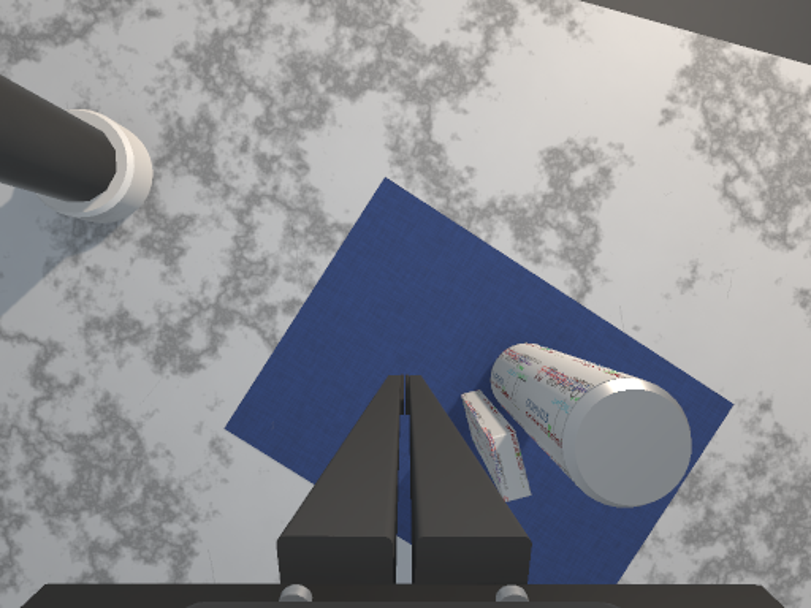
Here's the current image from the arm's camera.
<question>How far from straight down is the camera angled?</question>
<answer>1°</answer>
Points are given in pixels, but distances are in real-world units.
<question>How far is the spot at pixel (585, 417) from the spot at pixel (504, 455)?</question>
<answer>62 mm</answer>
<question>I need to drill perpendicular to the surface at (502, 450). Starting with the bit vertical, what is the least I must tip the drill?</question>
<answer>1°</answer>
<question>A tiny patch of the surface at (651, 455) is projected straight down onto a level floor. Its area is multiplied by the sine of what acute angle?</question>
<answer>90°</answer>
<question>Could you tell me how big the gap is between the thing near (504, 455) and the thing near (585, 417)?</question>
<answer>10 mm</answer>
